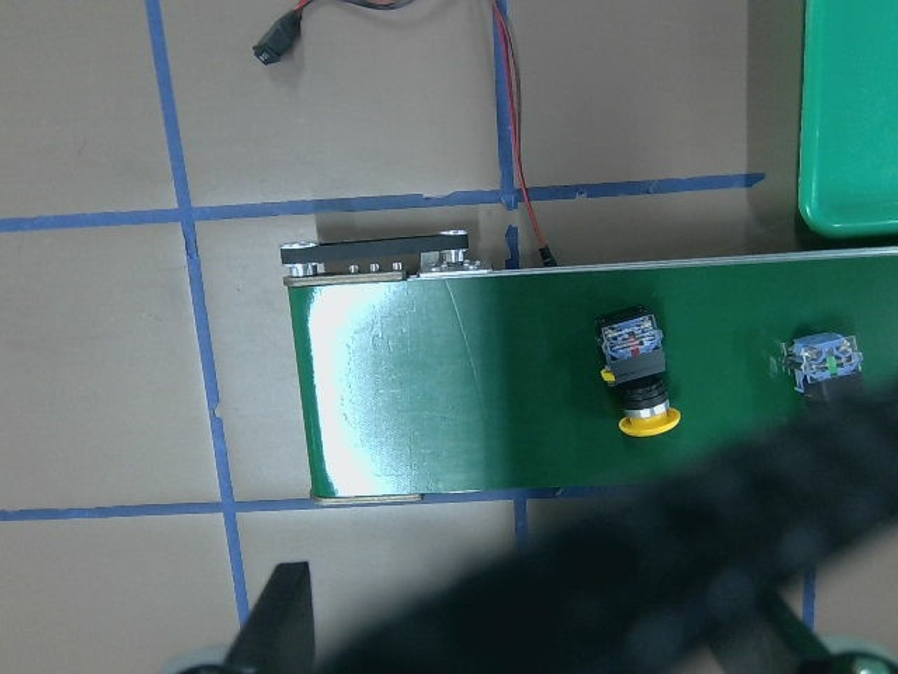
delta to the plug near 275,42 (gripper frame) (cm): 13.4 to the left / 22.4 up / 30.3 forward
